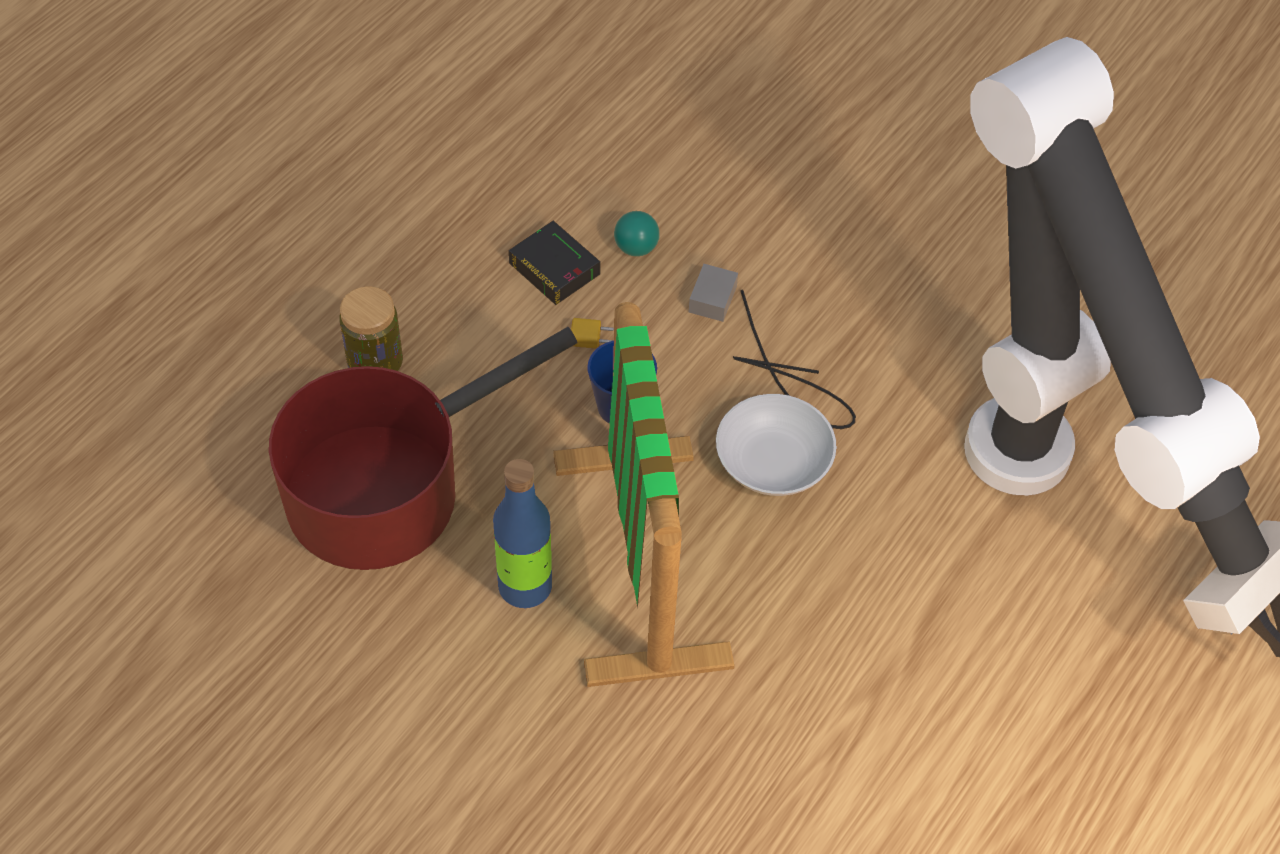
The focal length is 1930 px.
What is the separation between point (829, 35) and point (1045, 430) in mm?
748

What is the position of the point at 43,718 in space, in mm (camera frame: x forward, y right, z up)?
(2040, -631, -308)

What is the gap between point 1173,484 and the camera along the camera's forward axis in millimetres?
1872

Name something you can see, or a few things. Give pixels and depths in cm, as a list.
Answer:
- bottle [522,540]: 201.1 cm
- jar [370,329]: 220.9 cm

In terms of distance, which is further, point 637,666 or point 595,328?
point 595,328

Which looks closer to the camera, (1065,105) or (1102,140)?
(1065,105)

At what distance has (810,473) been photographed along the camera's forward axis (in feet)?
7.296

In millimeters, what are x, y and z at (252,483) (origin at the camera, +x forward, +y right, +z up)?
(2211, -444, -65)

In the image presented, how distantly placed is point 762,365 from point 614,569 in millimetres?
332

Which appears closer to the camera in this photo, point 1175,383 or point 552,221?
point 1175,383

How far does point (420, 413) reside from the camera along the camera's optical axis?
2202 mm

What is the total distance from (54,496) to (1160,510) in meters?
1.265

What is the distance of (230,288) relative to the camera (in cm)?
237.0

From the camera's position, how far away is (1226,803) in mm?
2015

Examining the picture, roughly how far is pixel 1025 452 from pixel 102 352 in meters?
1.095

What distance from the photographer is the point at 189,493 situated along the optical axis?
2.202m

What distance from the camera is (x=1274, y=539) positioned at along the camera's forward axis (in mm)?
1961

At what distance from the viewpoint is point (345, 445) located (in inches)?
88.14
